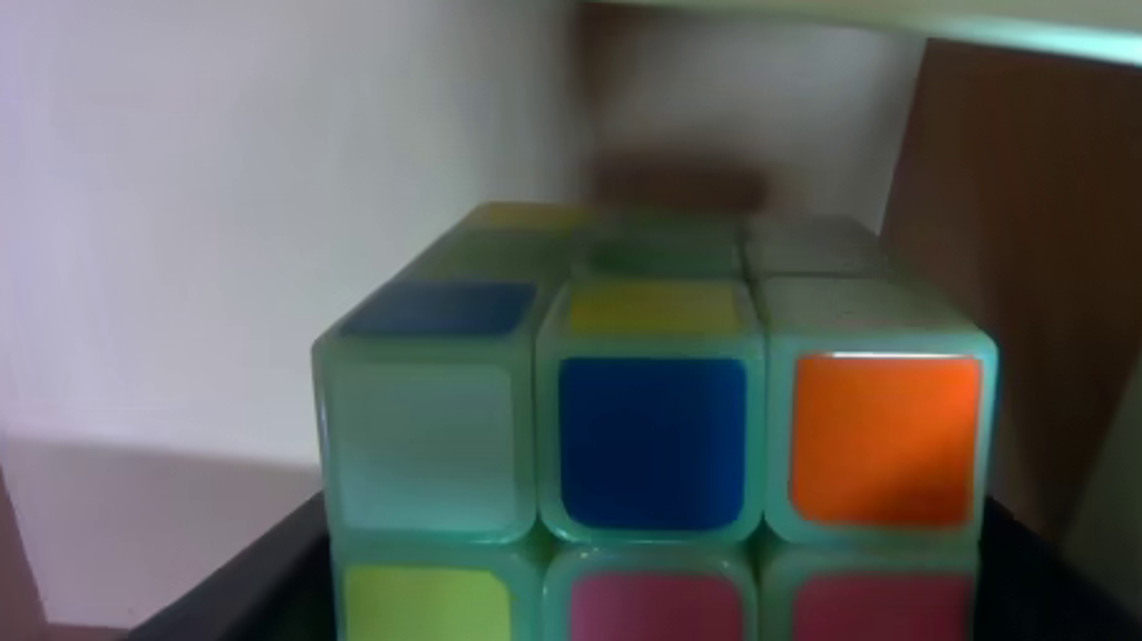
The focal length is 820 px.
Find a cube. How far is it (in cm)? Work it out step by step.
Position in the image: (647, 363)
Endpoints: (539, 410), (763, 410)
Size in the image = 763 - 539 = 224 px
Physical size ≈ 1.7 cm
Distance from the camera = focal length × physical size / size in the image = 820 × 1.7 / 224 = 6.2 cm
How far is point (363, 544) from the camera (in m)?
0.068
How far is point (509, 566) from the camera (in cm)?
6.8
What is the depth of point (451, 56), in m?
0.148
